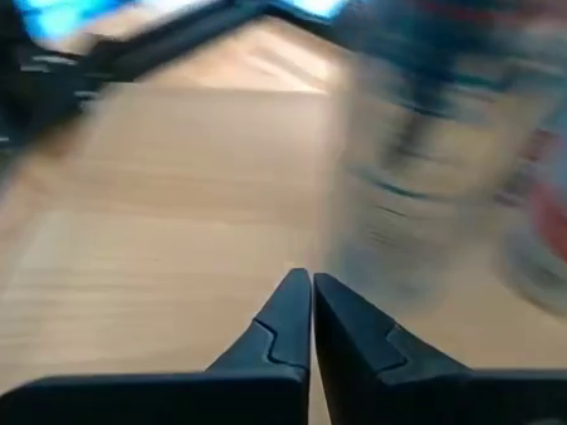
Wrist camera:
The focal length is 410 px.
distance camera the surface at (x=314, y=130) Answer: It's roughly 0.236 m from the lens.
In this picture, how far from the camera is the surface at (x=215, y=189)? Answer: That's 0.210 m.
Give me the range from the camera to the surface at (x=230, y=159). Answer: Somewhere near 0.223 m.
Is the surface at (x=122, y=234) more distant from the camera than 0.09 m? Yes or no? Answer: yes
Distance of the surface at (x=215, y=189) relative to the surface at (x=314, y=130)? Answer: Estimated: 0.069 m.
How far away from the viewer does the surface at (x=316, y=138) sit? Answer: About 0.232 m from the camera.
Is the surface at (x=6, y=106) set back farther from the camera than the surface at (x=558, y=346)? Yes or no? Answer: yes
I need the actual distance from the surface at (x=558, y=346) to the surface at (x=122, y=234), not the on-screen one. Answer: Estimated: 0.191 m.
